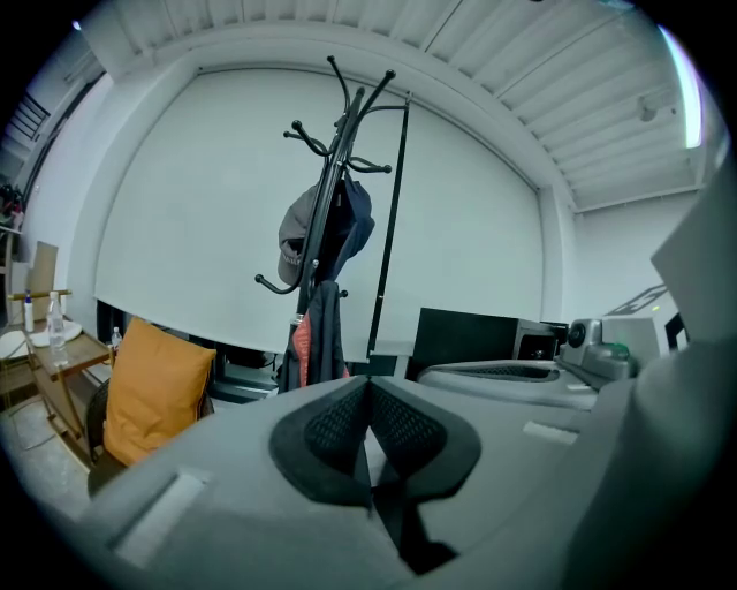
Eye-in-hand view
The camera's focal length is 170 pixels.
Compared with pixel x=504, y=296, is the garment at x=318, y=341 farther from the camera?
no
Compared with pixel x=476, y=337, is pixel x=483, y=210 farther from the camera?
yes
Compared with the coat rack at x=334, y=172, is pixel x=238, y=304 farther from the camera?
yes
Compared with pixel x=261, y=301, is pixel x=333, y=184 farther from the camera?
no
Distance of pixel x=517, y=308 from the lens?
1152 mm
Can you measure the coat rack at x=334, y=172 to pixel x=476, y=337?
535 mm
